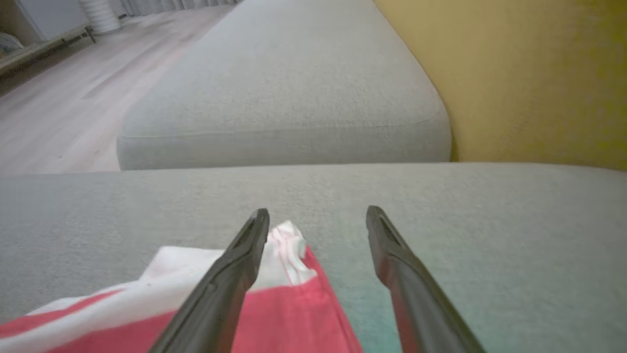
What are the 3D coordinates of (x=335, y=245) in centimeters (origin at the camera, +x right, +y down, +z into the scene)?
(1.4, 3.3, 16.2)

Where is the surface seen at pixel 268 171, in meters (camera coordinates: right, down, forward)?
(-0.045, -0.025, 0.235)

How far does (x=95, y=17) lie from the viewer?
2207mm

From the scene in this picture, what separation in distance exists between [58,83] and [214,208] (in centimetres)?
222.1

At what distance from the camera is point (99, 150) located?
95.1cm

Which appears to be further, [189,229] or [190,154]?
[190,154]

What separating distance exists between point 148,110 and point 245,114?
0.556 ft

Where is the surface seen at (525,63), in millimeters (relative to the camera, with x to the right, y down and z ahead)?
(240, -152, 263)

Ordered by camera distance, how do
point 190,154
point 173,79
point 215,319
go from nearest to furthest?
point 215,319
point 190,154
point 173,79

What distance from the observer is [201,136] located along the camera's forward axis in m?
0.352

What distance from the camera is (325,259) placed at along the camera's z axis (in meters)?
0.154

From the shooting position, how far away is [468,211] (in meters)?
0.180

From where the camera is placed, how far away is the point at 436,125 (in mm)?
356

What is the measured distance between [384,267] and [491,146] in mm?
346

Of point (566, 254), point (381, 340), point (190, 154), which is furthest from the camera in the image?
point (190, 154)

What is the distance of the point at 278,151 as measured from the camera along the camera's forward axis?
0.352 m

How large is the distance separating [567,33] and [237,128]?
0.388 m

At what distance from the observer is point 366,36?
1.715 ft

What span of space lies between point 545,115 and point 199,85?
49.0 cm

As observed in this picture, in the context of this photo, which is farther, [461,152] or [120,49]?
[120,49]

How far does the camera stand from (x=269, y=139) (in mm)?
348

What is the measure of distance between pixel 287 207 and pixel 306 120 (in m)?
0.193

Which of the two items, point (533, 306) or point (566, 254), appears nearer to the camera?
point (533, 306)
